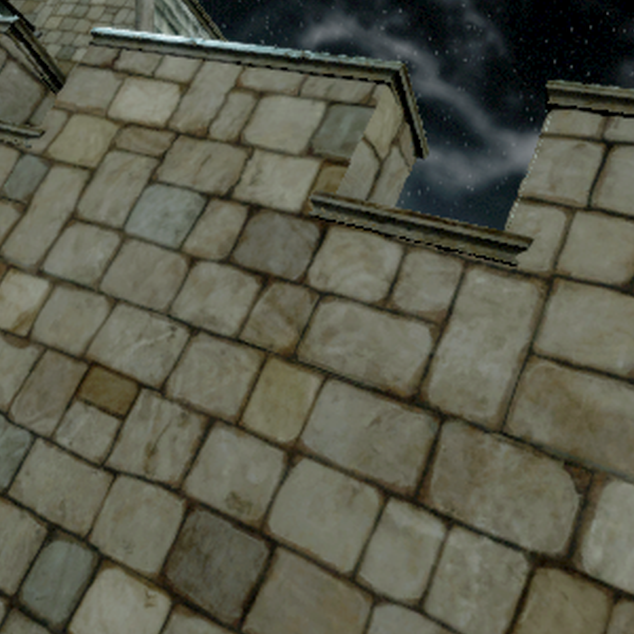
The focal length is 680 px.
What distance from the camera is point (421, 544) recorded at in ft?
8.58

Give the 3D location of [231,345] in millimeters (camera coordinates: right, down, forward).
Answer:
(-396, 128, 3329)

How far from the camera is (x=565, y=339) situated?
266 cm

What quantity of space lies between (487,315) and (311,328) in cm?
82

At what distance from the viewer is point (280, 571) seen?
2.81m

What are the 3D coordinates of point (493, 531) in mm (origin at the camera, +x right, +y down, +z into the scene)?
(669, 798, 2525)

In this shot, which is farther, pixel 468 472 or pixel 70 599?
pixel 70 599

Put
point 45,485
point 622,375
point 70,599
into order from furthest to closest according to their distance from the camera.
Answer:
point 45,485, point 70,599, point 622,375

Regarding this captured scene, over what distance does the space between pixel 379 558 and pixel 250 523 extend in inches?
23.4

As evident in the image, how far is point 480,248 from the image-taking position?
2946 millimetres

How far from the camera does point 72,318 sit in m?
3.80

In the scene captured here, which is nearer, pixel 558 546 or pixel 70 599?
pixel 558 546

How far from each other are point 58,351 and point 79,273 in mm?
456

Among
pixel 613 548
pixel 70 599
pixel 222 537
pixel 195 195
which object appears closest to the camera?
pixel 613 548

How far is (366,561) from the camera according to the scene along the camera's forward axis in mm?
2686

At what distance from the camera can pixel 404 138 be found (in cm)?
377

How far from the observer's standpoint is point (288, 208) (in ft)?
11.4

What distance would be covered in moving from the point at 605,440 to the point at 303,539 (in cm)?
126

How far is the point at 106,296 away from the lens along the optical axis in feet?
12.4

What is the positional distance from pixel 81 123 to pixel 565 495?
11.9 ft

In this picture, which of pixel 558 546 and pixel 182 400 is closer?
pixel 558 546

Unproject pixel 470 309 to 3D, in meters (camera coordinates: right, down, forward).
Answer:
(0.67, -0.04, 2.87)

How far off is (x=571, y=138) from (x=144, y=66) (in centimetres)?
277
